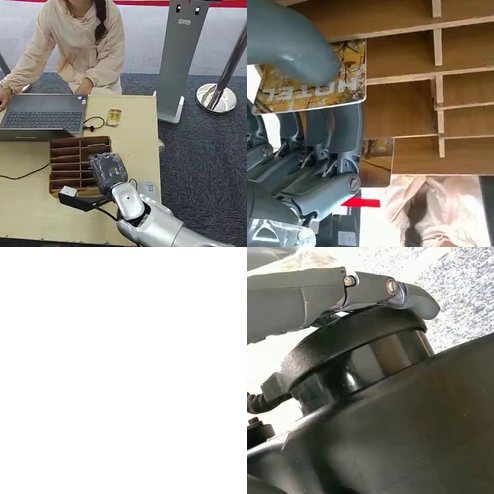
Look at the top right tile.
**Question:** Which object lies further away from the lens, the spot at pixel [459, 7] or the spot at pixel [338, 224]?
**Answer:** the spot at pixel [338, 224]

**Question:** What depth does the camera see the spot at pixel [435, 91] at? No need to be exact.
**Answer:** about 16 centimeters

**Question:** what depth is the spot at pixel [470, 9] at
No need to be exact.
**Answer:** about 12 centimeters

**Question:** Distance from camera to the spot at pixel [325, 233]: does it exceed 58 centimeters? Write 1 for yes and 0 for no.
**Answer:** 1

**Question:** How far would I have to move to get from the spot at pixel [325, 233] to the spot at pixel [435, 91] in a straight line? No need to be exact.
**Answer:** about 94 centimeters

